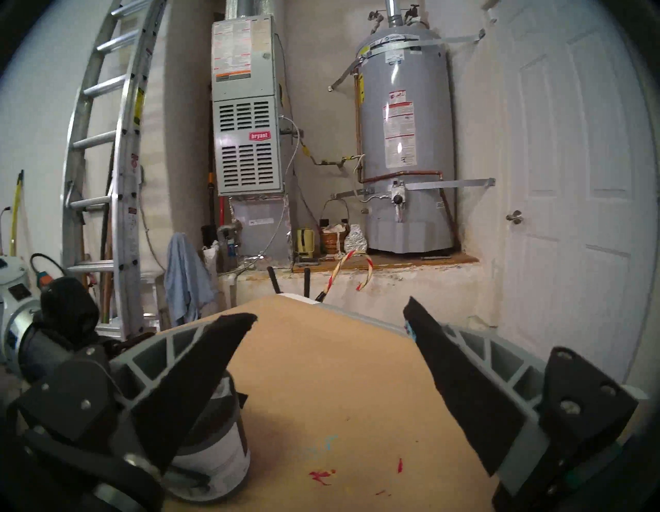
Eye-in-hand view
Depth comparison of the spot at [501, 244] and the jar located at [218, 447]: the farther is the spot at [501, 244].
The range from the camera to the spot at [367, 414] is 22.4 cm.
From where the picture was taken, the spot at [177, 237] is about 108.5 cm away.
